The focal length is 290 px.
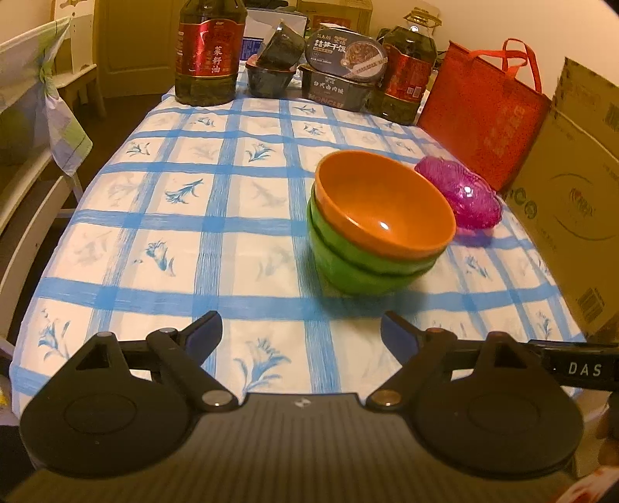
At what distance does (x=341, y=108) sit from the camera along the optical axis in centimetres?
68.6

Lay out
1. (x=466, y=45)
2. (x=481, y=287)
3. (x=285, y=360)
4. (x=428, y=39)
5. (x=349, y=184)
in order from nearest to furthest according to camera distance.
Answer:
(x=285, y=360), (x=349, y=184), (x=481, y=287), (x=428, y=39), (x=466, y=45)

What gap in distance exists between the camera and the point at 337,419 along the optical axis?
5.3cm

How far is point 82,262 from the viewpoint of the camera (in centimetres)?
26.7

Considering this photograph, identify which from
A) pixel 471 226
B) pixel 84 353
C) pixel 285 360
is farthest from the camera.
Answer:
pixel 471 226

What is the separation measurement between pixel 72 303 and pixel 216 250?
0.182 m

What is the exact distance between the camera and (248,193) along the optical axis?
397mm

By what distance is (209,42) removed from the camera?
485 millimetres

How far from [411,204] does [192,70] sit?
54.6cm

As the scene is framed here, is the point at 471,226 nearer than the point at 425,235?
No

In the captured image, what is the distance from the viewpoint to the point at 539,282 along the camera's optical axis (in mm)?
387

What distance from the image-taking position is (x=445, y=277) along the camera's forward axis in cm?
35.8

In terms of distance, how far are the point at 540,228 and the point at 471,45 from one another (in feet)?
4.741

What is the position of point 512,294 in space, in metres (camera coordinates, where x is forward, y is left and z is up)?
(0.360, -0.332, -0.079)

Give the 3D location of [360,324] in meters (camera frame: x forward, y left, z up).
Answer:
(0.292, -0.062, -0.084)

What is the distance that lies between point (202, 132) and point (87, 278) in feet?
1.143

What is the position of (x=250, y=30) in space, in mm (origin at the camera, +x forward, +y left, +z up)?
(848, 190, 798)

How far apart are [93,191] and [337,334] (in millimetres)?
393

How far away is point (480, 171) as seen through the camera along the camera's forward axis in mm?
597

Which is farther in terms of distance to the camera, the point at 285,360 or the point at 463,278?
the point at 463,278

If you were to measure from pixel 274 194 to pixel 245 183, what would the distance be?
0.048m

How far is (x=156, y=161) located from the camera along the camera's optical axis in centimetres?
41.3

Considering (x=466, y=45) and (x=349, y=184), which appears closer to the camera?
(x=349, y=184)
